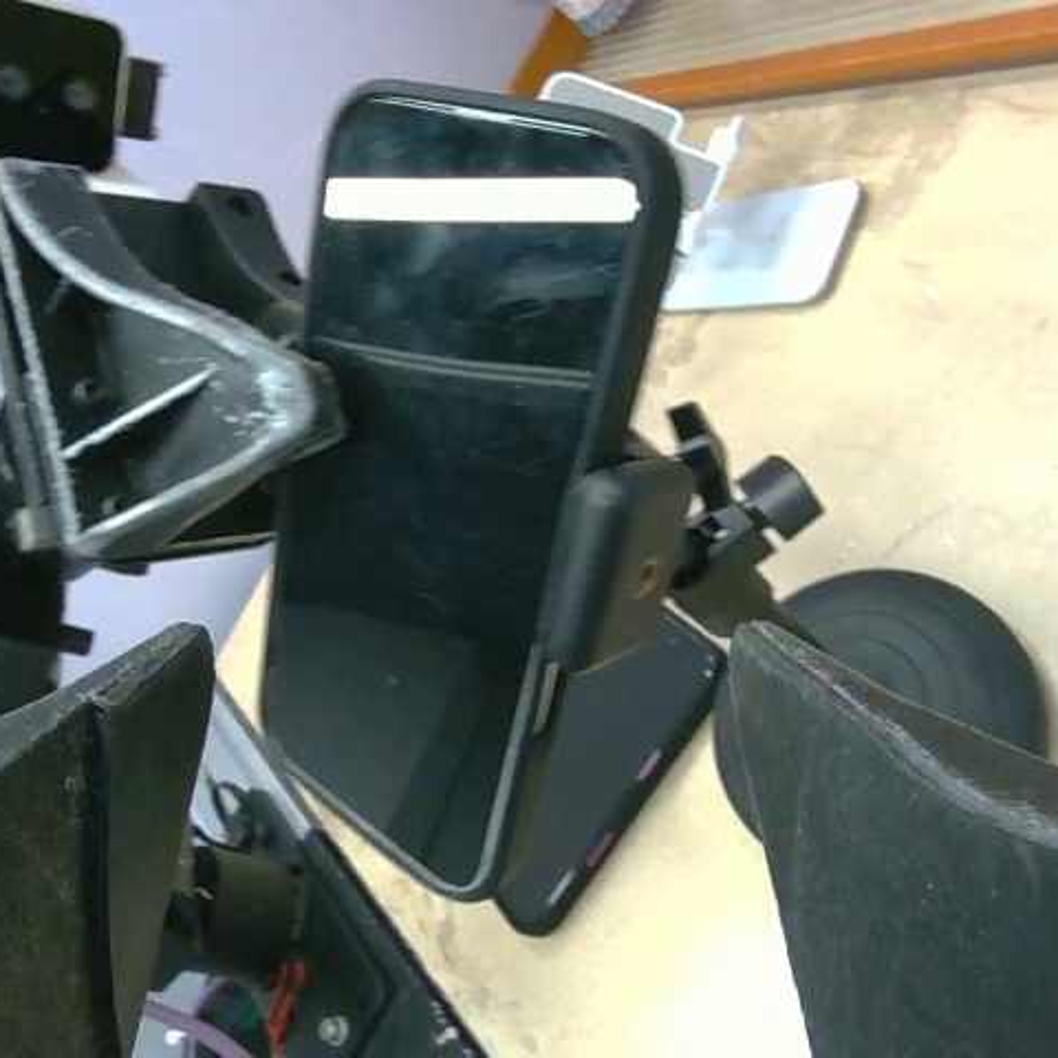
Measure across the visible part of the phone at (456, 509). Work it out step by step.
Real span ~ 14.6 cm
Edges: (405, 866), (515, 100)
Span in the image = sqrt((515 - 405)**2 + (866 - 100)**2) = 774 px
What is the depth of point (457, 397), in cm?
16.9
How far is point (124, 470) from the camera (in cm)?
22.4
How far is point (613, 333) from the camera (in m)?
0.15
